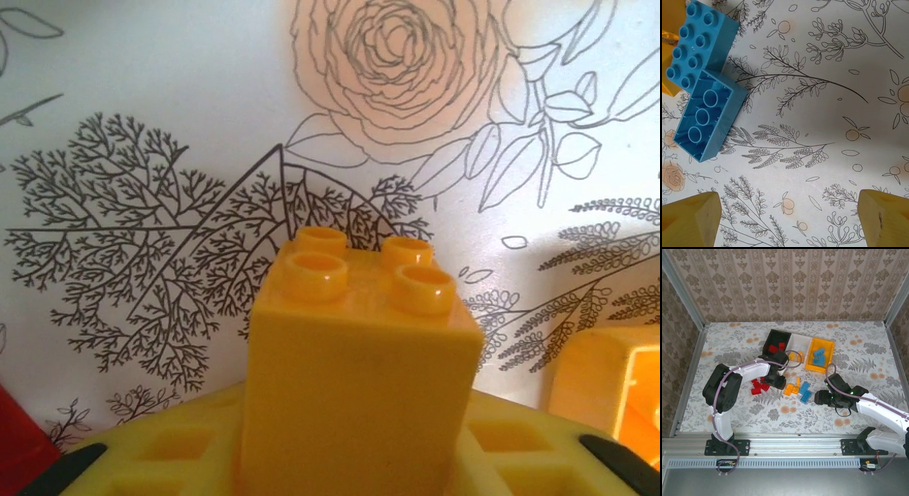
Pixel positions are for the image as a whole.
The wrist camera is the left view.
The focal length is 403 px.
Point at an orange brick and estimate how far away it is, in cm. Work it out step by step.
Position in the image: (361, 373)
Opposite edges: (248, 358), (474, 375)
Apparent size = √((474 − 248)² + (375 − 358)²) = 227 px
Physical size ≈ 3.3 cm
Depth = focal length × physical size / apparent size = 403 × 3.3 / 227 = 5.9 cm
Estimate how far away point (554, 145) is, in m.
0.079
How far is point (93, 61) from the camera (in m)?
0.071
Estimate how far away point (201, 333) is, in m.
0.088
